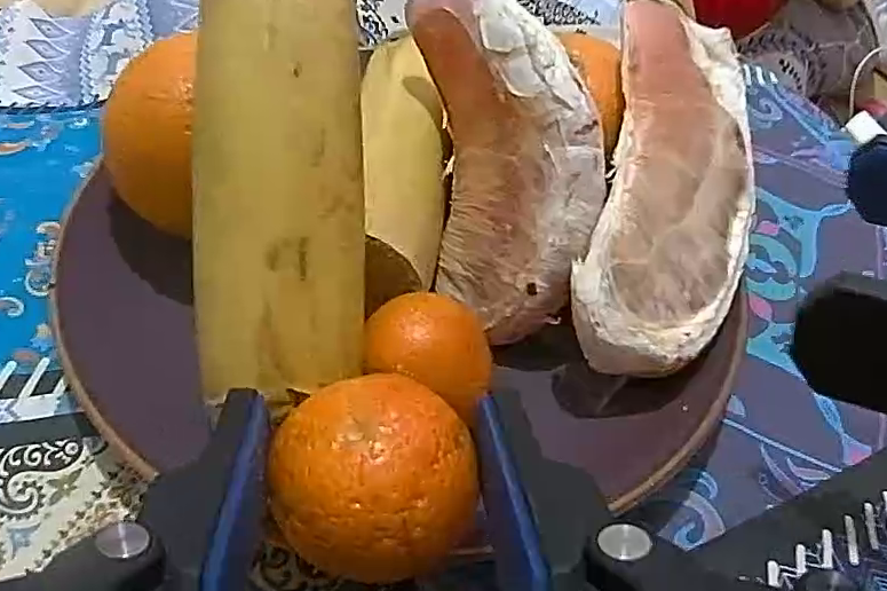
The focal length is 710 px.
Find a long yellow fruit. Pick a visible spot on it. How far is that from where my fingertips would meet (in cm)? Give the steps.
Where the fingertips would meet: pixel (376, 415), depth ≈ 13.1 cm
Long yellow fruit: pixel (277, 168), depth ≈ 13.3 cm
Forward = object depth − fingertip depth = 13.3 − 13.1 = 0.2 cm
Right of the fingertips ≈ -1.9 cm
Down from the fingertips ≈ -4.7 cm
Total distance = √(forward² + right² + down²) = √(0.2² + (-1.9)² + (-4.7)²) = 5.1 cm
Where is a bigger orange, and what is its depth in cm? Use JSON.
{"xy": [150, 146], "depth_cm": 17.2}
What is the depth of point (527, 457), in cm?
9.6
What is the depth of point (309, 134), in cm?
13.6
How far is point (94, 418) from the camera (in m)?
0.142
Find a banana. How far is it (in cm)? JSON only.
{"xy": [403, 178], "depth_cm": 17.9}
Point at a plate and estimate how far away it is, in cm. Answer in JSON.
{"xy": [121, 317], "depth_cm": 17.5}
